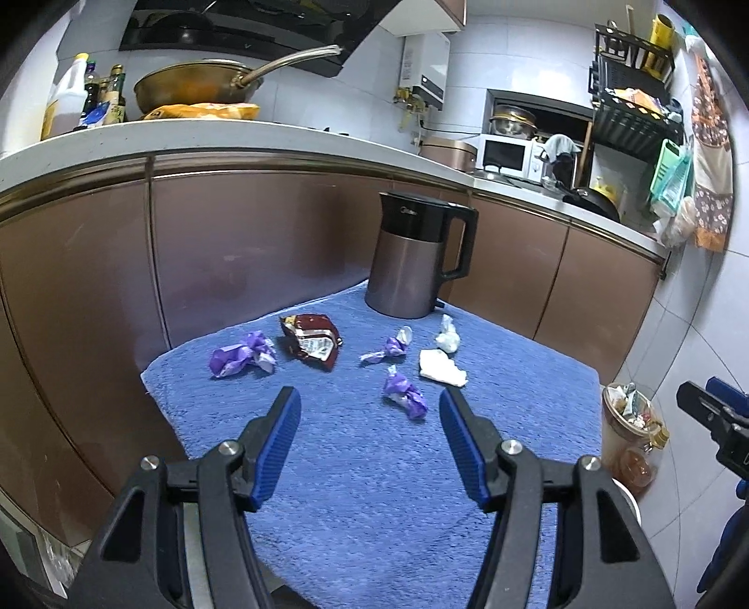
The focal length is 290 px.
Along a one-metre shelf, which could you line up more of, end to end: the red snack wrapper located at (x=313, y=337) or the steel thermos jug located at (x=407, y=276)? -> The red snack wrapper.
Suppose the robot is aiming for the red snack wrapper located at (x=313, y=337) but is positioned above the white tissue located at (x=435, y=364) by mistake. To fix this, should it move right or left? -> Left.
